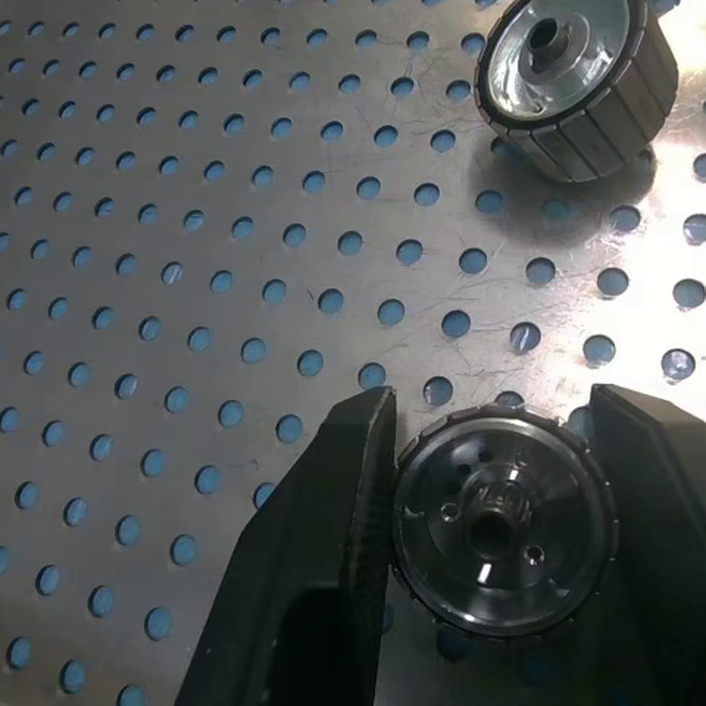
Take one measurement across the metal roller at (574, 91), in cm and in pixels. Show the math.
True size ≈ 3.8 cm
Edges: (475, 91), (675, 91)
Size in the image = 675 - 475 = 200 px
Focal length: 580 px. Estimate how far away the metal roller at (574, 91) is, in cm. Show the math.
Depth = focal length * true size / size in the image = 580 * 3.8 / 200 = 11.0 cm
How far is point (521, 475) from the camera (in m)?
0.090
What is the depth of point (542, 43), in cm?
10.7
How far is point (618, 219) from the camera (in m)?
0.120
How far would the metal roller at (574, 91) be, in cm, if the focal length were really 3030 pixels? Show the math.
Depth = focal length * true size / size in the image = 3030 * 3.8 / 200 = 57.6 cm
